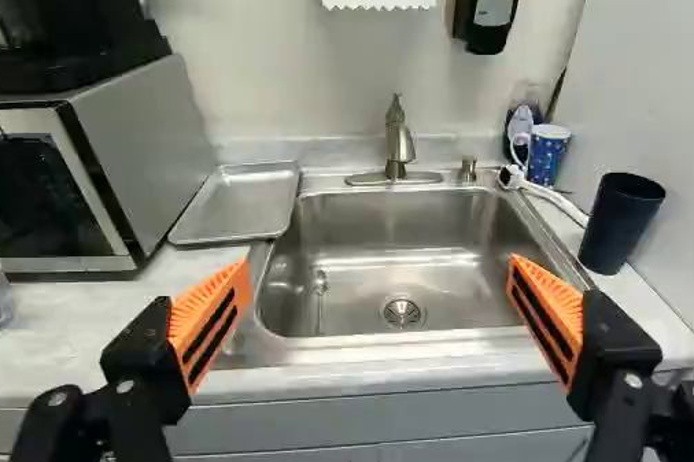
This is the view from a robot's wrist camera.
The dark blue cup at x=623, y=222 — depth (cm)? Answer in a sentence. The dark blue cup at x=623, y=222 appears at a camera distance of 52.6 centimetres.
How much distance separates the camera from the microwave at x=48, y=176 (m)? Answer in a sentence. The distance between the lens and the microwave at x=48, y=176 is 0.463 metres.
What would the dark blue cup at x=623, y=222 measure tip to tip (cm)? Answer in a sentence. The maximum extent of the dark blue cup at x=623, y=222 is roughly 18.2 centimetres.
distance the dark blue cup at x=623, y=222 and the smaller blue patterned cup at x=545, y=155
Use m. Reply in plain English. Straight-line distance, the dark blue cup at x=623, y=222 to the smaller blue patterned cup at x=545, y=155: 0.289 metres.
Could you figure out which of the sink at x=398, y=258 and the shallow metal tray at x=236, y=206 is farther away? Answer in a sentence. Given the sink at x=398, y=258 and the shallow metal tray at x=236, y=206, the farther one from the lens is the sink.
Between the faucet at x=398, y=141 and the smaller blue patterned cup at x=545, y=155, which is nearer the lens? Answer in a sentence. The smaller blue patterned cup at x=545, y=155 and the faucet at x=398, y=141 differ in depth, and the closer of them is the faucet.
